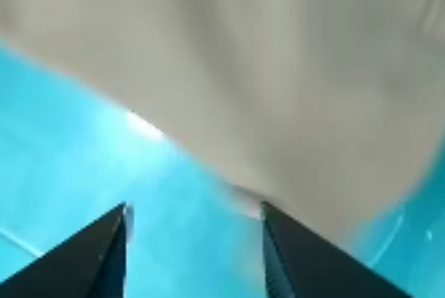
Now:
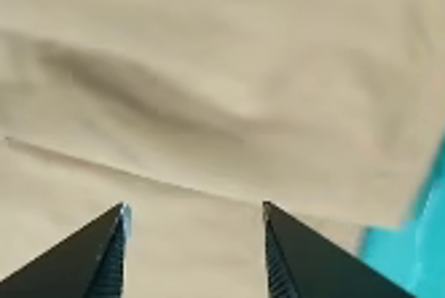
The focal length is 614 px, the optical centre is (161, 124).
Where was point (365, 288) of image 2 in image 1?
on the gripper
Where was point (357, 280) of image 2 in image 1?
on the gripper
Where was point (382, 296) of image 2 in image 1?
on the gripper
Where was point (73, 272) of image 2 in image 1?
on the gripper
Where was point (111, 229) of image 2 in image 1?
on the gripper
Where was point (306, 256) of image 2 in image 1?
on the gripper
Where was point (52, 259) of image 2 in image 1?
on the gripper
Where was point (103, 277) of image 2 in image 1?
on the gripper
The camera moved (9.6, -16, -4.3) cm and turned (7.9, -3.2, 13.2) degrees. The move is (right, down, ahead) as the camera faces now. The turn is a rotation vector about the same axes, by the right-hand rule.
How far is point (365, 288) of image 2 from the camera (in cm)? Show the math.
In image 1: it moves with the camera, so can't triangulate
Estimated depth: about 11.3 cm
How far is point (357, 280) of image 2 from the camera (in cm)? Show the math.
In image 1: it moves with the camera, so can't triangulate
Estimated depth: about 11.6 cm
